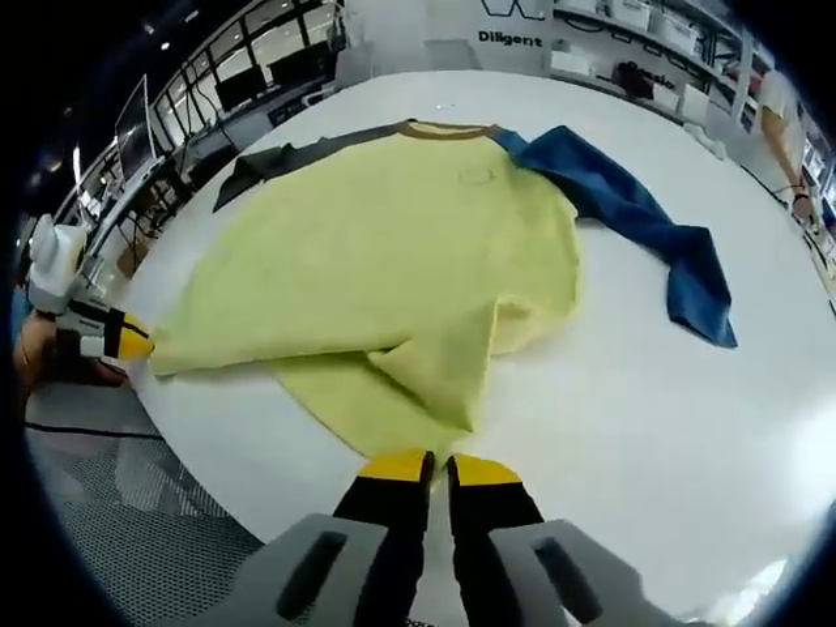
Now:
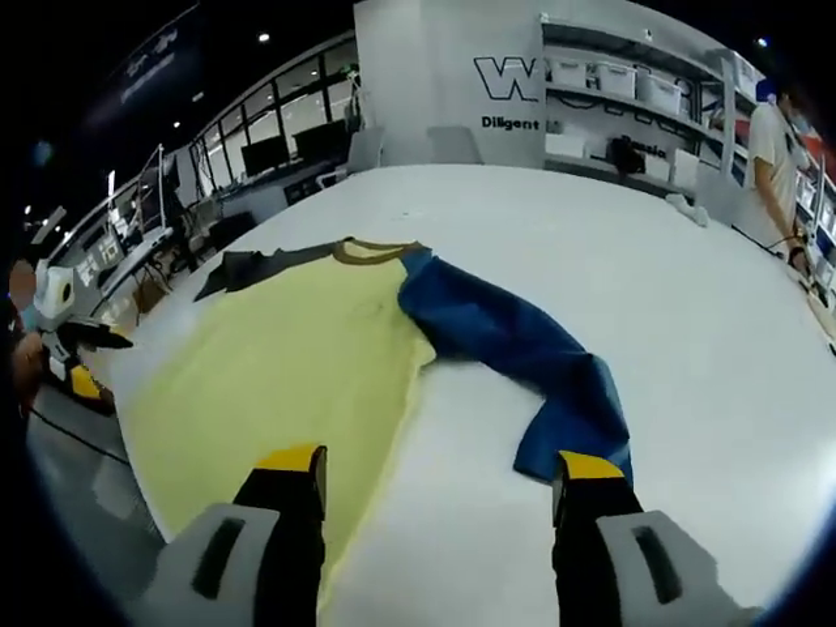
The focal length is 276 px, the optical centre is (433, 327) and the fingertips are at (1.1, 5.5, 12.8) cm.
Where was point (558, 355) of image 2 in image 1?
[675, 227]
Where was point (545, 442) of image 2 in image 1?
[689, 298]
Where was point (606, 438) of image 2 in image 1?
[717, 301]
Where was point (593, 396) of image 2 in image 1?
[709, 263]
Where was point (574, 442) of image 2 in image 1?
[703, 301]
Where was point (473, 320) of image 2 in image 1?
[603, 188]
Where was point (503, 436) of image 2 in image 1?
[655, 292]
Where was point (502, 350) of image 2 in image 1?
[628, 218]
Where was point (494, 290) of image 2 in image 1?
[613, 164]
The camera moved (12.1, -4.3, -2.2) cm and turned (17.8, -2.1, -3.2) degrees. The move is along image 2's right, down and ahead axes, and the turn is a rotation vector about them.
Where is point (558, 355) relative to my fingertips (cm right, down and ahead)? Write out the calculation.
In image 1: (675, 227)
Lens distortion: too large to triangulate
Depth ≈ 17.9 cm
Right of the camera ≈ 8.7 cm
Down from the camera ≈ 2.0 cm
Offset = (right, down, depth) − fingertips = (8.7, 2.0, 17.9) − (1.1, 5.5, 12.8) = (7.6, -3.5, 5.1) cm
Between the fingers? no
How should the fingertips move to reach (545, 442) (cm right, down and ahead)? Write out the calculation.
In image 1: (689, 298)
Lens distortion: too large to triangulate
Depth ≈ 15.5 cm
Right of the camera ≈ 7.1 cm
Down from the camera ≈ 7.3 cm
Offset = (right, down, depth) − fingertips = (7.1, 7.3, 15.5) − (1.1, 5.5, 12.8) = (6.0, 1.8, 2.7) cm
Between the fingers? no
